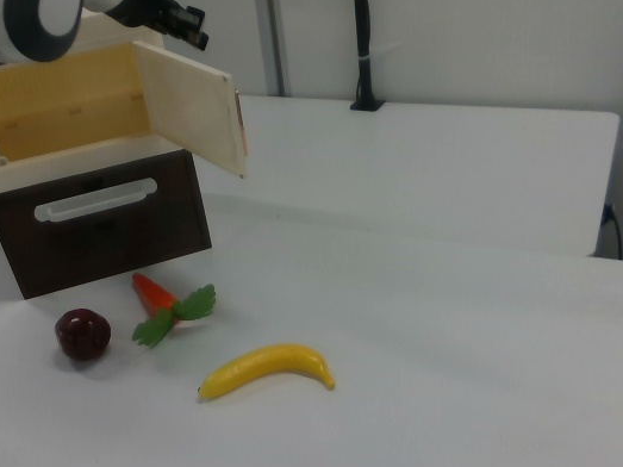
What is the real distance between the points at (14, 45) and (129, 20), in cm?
18.4
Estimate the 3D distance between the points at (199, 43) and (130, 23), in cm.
13.2
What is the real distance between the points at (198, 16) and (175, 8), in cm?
2.7
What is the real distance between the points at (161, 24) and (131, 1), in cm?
6.9
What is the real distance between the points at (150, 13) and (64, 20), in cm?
15.6
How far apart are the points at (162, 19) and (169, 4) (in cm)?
2.7
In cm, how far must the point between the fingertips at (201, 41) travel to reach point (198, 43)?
1.7
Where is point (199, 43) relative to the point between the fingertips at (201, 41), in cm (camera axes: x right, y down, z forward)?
-0.1, 0.8, -1.6
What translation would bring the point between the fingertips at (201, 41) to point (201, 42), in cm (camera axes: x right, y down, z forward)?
0.2, 0.8, -2.1
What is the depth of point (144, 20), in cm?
83.5
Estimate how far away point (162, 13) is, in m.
0.845
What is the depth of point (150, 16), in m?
0.833
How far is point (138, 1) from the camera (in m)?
0.808
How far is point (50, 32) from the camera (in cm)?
68.5
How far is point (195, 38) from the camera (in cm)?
90.1
